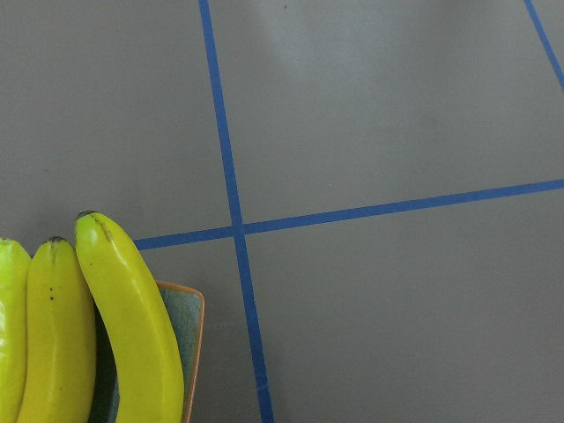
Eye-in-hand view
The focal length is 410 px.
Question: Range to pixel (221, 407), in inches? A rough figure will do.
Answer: 13 inches

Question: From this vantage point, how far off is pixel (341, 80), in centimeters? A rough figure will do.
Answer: 44 centimeters

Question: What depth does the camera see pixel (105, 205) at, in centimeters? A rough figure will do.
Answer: 37 centimeters

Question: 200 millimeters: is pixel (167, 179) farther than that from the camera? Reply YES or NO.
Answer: YES

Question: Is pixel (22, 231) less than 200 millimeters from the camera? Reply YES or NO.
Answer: NO

